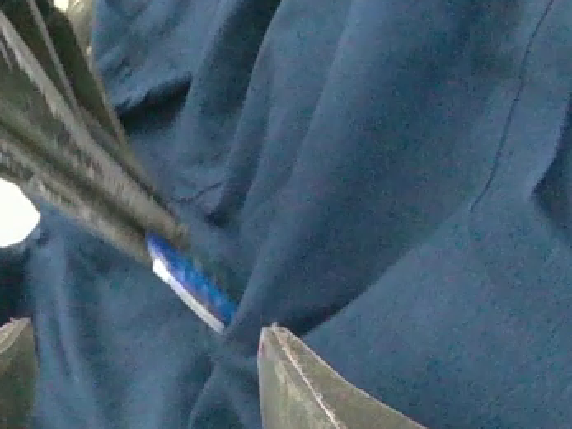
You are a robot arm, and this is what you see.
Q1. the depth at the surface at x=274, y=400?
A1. Close to 12.4 cm.

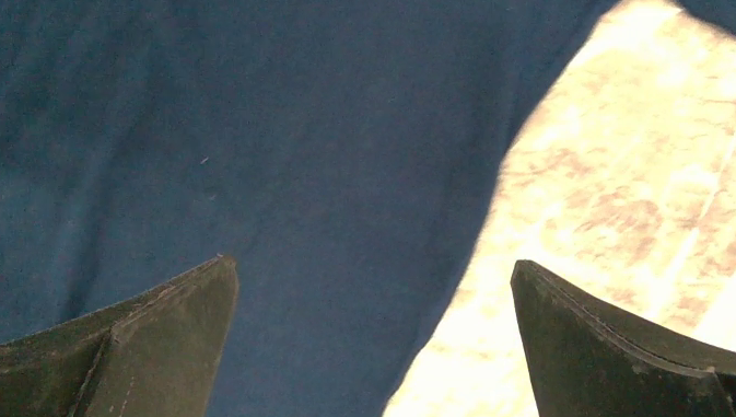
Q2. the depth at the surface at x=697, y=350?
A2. Close to 7.4 cm.

